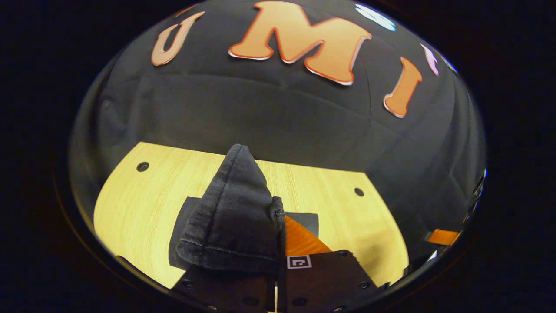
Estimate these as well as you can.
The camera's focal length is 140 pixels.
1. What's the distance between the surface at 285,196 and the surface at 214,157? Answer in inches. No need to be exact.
approx. 14 inches
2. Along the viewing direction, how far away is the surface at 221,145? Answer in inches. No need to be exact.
approx. 21 inches
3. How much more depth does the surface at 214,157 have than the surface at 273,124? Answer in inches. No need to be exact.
approx. 4 inches
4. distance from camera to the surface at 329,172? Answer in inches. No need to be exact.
approx. 25 inches
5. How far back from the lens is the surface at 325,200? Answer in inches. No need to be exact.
approx. 18 inches
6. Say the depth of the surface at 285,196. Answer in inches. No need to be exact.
approx. 18 inches
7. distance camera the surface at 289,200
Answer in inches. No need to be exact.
approx. 17 inches
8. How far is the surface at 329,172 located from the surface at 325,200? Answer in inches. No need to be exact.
approx. 8 inches
